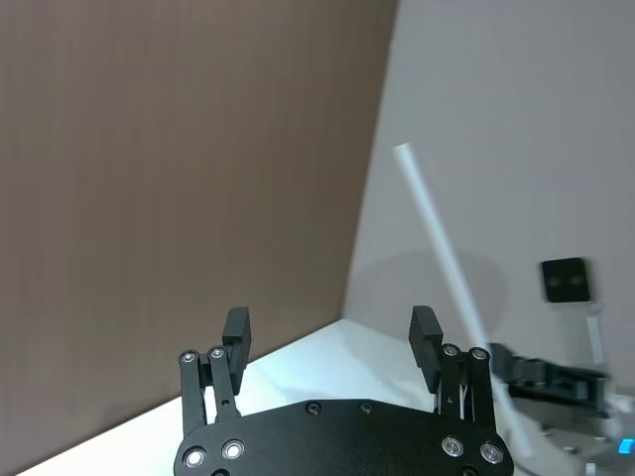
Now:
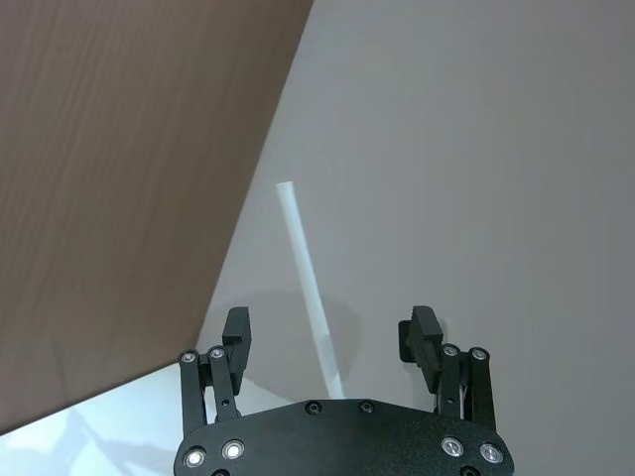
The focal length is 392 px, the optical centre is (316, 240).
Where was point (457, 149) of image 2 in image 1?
[604, 68]
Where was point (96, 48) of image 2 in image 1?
[228, 59]
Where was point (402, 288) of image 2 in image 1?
[547, 235]
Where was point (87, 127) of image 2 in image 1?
[231, 128]
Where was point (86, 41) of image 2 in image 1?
[220, 55]
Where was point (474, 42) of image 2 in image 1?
out of view
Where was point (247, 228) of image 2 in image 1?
[375, 195]
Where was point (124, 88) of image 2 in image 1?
[253, 88]
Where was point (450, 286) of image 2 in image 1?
[608, 226]
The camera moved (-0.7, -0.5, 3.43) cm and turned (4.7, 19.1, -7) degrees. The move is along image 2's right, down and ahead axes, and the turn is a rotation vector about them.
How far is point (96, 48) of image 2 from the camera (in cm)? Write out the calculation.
In image 1: (228, 59)
Lens distortion: small
With the camera's turn undone = (228, 59) rotated by (-4.7, -19.1, 7) degrees = (105, 57)
Disparity in x = 105 - 96 = 9 px, too small to triangulate
Estimated depth ≈ 41.9 cm
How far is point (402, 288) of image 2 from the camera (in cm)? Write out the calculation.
In image 1: (547, 235)
Lens distortion: small
With the camera's turn undone = (547, 235) rotated by (-4.7, -19.1, 7) degrees = (393, 284)
Disparity in x = 393 - 402 = -9 px, too small to triangulate
Estimated depth ≈ 76.6 cm
